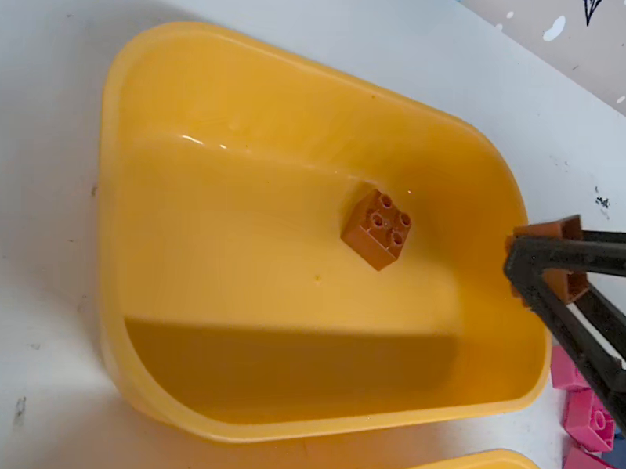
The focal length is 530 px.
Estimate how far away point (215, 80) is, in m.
0.244
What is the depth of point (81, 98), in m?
0.249
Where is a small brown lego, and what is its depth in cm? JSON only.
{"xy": [374, 232], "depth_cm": 30.8}
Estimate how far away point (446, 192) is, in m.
0.359
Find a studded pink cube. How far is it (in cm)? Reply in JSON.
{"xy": [589, 424], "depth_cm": 39.0}
